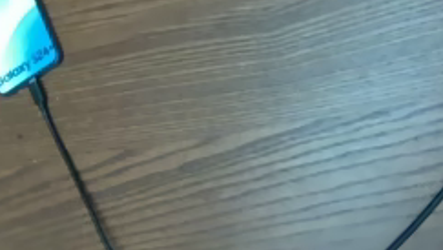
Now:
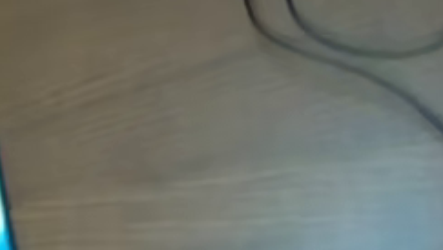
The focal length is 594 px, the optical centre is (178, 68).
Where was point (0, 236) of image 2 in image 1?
[33, 13]
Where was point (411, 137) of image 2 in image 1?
out of view
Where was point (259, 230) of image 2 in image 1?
out of view
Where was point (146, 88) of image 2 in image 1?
out of view
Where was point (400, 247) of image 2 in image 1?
out of view
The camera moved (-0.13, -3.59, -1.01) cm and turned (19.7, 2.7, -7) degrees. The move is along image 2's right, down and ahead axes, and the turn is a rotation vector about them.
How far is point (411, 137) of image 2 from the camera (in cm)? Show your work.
Same point in image 1: out of view, so can't triangulate
Estimated depth ~ 45.2 cm
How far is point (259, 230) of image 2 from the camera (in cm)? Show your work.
Same point in image 1: out of view, so can't triangulate
Estimated depth ~ 46.0 cm
